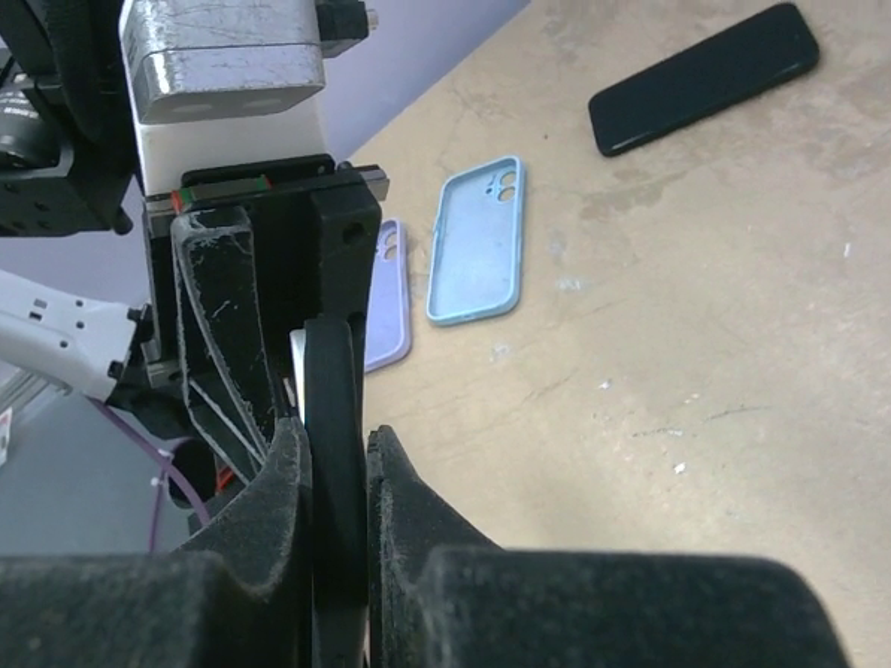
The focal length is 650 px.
<question>What is the Euclidean distance from the gripper fingertips to the lilac case at (390,290)?</question>
<answer>The fingertips are 42.5 cm from the lilac case at (390,290).</answer>
<question>Does the light blue case at (478,234) lie on the left-hand or right-hand side of the gripper?</question>
<answer>Right for the light blue case at (478,234).</answer>
<question>Along the approach vector, what's the offset from the TCP to the light blue case at (478,234)?</question>
<answer>The light blue case at (478,234) is 33.9 cm ahead.</answer>
